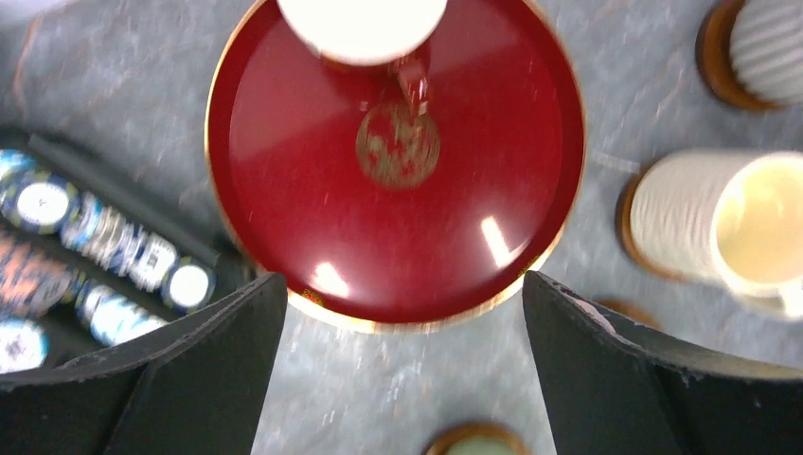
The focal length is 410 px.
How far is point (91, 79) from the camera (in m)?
0.335
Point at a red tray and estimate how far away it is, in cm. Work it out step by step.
Location: (402, 231)
Opposite edges: (209, 165), (582, 165)
Size in pixels = 582 - 209 = 373 px
True size ≈ 30.0 cm
Distance from the camera = focal length * true size / size in pixels = 410 * 30.0 / 373 = 33.0 cm
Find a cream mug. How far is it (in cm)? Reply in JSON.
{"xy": [718, 198], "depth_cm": 26.2}
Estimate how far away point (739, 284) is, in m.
0.271
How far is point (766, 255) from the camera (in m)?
0.302
